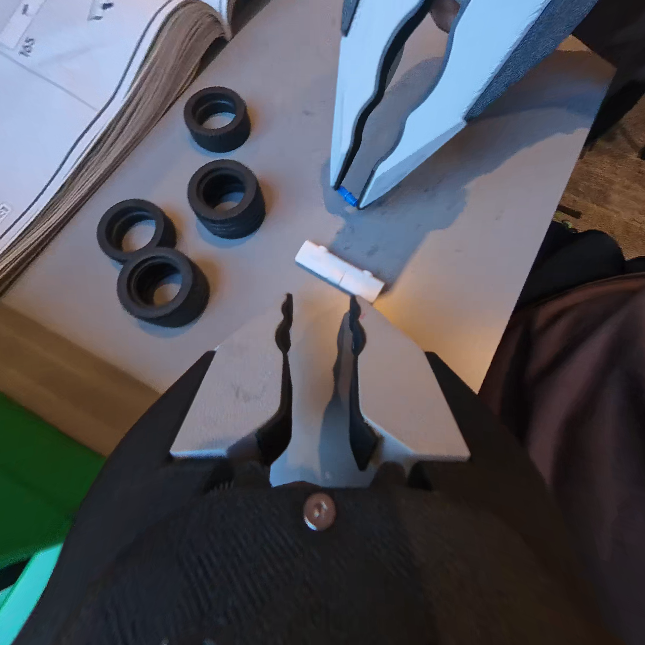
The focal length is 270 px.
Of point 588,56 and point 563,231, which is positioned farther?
point 563,231

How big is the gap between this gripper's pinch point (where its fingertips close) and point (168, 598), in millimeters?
127

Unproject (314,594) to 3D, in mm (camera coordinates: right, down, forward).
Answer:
(-1, 41, 41)

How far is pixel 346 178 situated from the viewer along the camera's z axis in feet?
0.616

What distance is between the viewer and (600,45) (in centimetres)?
19.5

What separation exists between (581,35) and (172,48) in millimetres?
290

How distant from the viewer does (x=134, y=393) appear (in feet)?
0.517

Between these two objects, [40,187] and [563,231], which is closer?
[40,187]

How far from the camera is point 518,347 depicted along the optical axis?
21.2 centimetres

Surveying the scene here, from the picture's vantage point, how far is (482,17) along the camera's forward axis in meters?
0.104

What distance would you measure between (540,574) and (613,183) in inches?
56.43

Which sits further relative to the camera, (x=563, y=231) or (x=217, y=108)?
(x=563, y=231)

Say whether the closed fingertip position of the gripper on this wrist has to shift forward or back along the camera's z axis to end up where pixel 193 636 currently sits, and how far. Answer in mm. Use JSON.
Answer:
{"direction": "back", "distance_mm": 115}

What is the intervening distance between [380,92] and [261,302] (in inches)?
4.97

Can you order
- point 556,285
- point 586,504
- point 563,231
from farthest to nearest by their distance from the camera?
1. point 563,231
2. point 556,285
3. point 586,504

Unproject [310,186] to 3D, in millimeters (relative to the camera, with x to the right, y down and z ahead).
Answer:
(-8, -93, 186)

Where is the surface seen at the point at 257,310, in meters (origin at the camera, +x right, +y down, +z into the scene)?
(-0.041, -0.008, 0.168)

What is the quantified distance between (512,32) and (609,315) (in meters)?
0.165

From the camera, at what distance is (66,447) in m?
0.140

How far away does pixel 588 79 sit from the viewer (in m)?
0.201

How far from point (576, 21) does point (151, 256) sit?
0.206m

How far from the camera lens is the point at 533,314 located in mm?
225

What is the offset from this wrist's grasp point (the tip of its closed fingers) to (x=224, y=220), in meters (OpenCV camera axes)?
(-0.057, -0.045, 0.006)

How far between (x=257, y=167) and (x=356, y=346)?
155 mm

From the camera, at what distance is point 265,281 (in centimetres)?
17.2

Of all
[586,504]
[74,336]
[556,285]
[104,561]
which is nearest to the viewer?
[104,561]

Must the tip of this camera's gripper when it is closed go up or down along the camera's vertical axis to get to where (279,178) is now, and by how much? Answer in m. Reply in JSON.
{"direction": "up", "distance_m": 0.085}
